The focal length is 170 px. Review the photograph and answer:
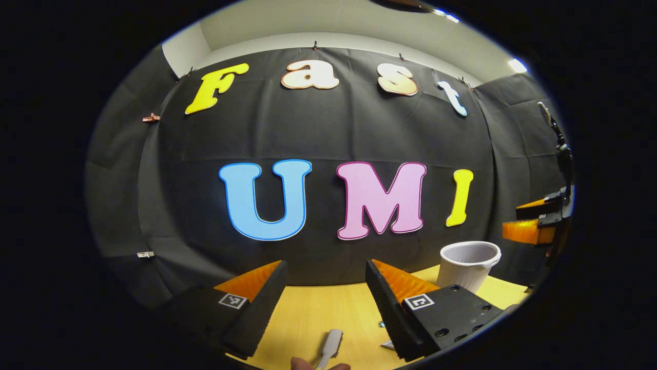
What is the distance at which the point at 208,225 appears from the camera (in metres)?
0.479

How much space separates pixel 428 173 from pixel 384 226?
28.5cm

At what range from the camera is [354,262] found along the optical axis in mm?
561

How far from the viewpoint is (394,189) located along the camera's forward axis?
531 mm

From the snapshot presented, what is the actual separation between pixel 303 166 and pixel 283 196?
0.397 ft

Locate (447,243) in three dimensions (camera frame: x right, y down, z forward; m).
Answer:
(0.568, 0.300, 0.588)

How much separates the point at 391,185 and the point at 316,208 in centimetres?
26.6

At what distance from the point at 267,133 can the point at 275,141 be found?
0.156 ft

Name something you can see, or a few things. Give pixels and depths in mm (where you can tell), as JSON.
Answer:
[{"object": "small white-handled broom", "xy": [330, 345]}, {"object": "black cloth wall", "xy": [318, 128], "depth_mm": 514}, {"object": "bin", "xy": [468, 264]}]

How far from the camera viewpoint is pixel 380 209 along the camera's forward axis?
0.532m

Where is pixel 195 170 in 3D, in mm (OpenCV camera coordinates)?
(-495, -71, 463)

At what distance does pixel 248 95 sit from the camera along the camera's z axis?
0.480m

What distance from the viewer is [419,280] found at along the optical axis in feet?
0.283

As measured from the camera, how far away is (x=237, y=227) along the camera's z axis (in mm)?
488

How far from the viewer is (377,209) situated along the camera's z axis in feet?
1.742
